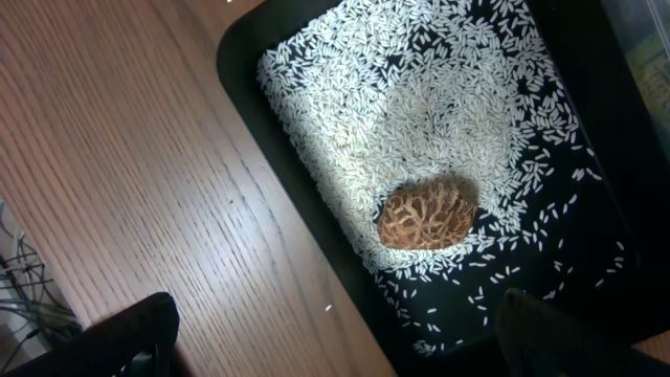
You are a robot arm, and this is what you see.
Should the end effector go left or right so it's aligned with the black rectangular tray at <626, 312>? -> Looks like right.
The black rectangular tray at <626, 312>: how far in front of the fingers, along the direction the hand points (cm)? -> 9.4 centimeters more.
